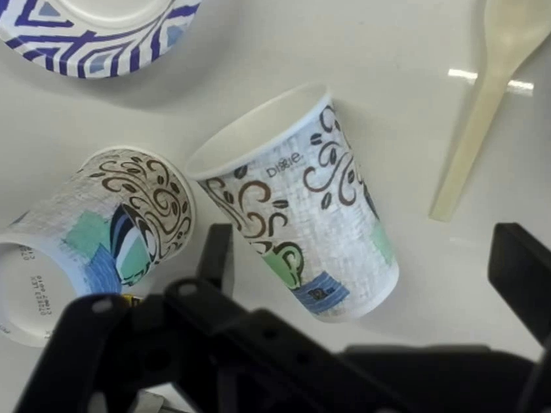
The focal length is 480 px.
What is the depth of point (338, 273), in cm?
25.1
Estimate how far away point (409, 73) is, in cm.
26.5
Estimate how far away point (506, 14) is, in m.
0.241
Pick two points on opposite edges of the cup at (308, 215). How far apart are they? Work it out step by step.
Real span ≈ 13.3 cm
Edges: (246, 114), (368, 311)
Apparent span = √((368 − 246)² + (311 − 114)²) = 232 px
